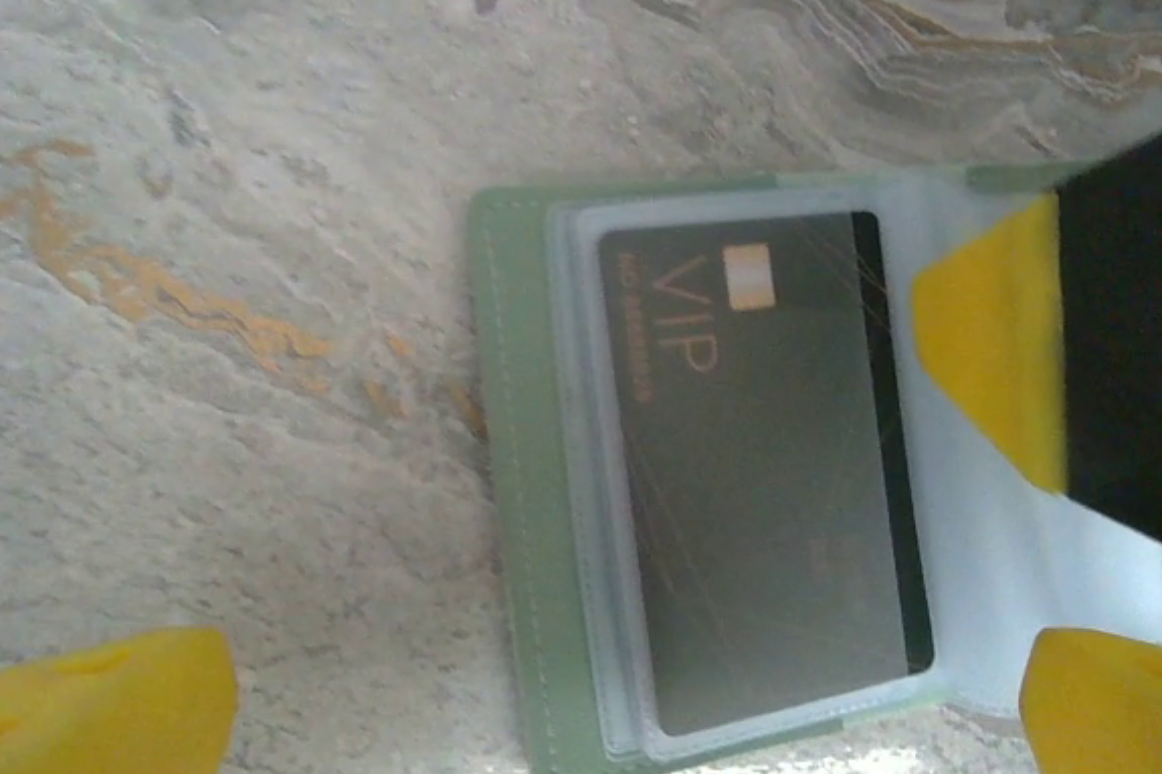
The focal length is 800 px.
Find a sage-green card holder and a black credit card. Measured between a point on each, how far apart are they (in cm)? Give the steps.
Sage-green card holder: at (764, 544), depth ~ 13.7 cm
Black credit card: at (752, 348), depth ~ 13.8 cm
Offset across the image ~ 3.4 cm
Depth offset = 13.8 - 13.7 = 0.1 cm
Straight-line distance = sqrt(offset across the image**2 + depth offset**2) = sqrt(3.4**2 + 0.1**2) = 3.4 cm
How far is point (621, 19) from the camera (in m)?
0.15
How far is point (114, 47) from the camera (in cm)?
12.9
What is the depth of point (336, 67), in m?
0.14
